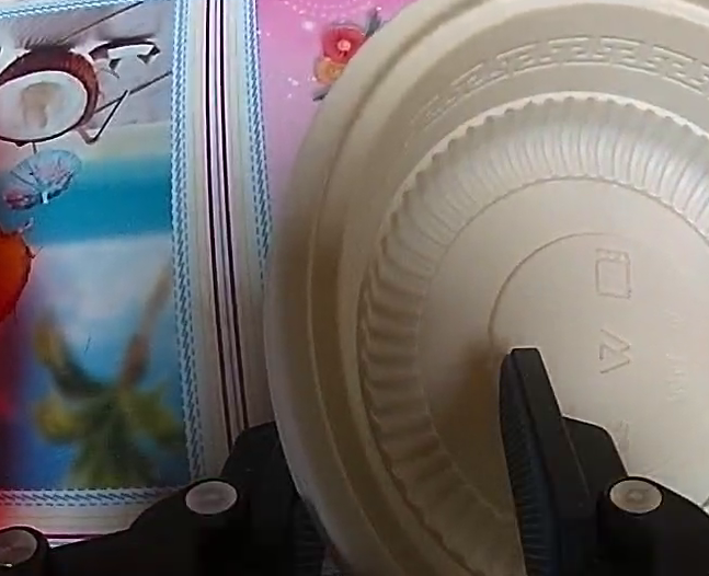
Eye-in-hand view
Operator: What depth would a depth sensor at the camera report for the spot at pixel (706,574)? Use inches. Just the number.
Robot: 2.5
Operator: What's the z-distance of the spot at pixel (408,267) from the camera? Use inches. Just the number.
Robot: 5.0
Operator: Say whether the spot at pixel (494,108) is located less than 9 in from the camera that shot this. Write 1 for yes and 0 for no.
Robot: 1
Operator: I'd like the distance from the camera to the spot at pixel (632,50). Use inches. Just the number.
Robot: 5.0
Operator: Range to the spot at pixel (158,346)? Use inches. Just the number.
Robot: 5.5
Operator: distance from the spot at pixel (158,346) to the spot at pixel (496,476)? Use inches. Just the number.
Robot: 2.9
